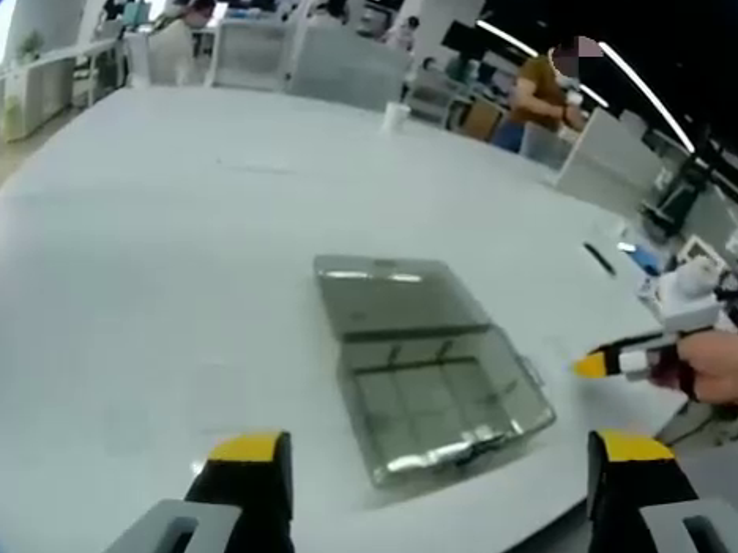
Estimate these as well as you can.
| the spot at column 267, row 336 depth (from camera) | 11.5 inches |
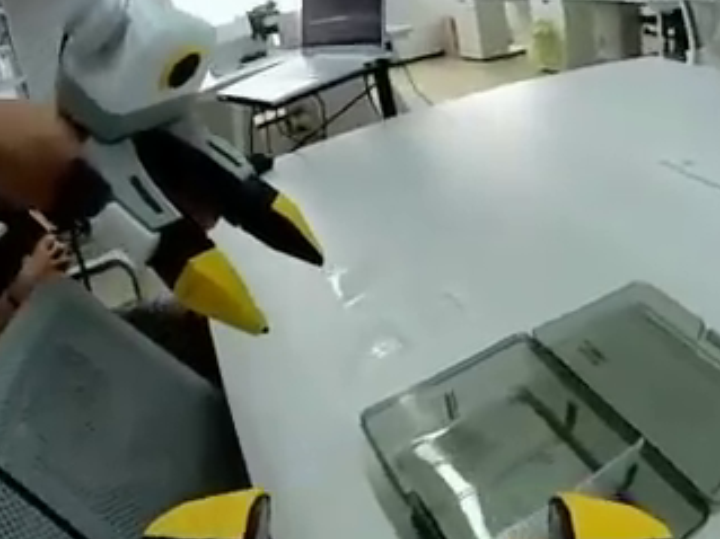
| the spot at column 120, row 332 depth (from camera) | 12.3 inches |
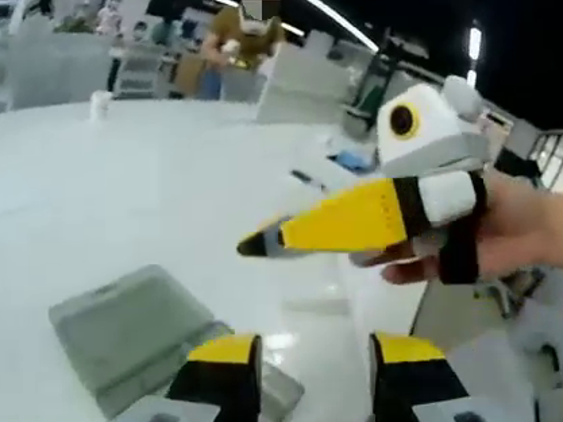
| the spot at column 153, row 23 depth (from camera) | 121.7 inches |
